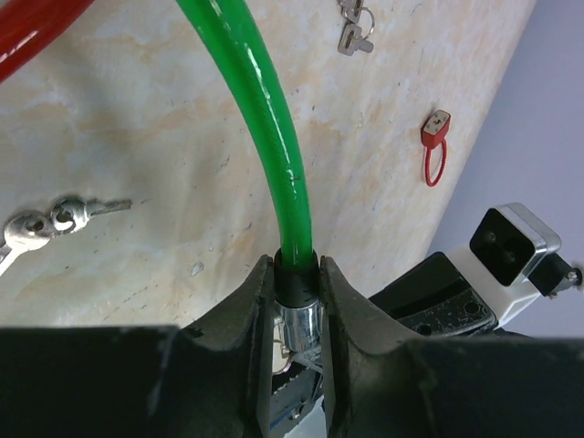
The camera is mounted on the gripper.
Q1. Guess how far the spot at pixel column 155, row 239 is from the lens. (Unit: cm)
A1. I'd estimate 17.9cm.

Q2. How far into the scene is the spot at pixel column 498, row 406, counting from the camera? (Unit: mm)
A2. Approximately 30mm.

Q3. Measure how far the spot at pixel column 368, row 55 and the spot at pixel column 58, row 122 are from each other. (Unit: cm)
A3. Best guess: 20.8cm.

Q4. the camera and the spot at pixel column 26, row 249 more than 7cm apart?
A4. yes

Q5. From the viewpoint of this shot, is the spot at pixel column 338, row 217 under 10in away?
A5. no

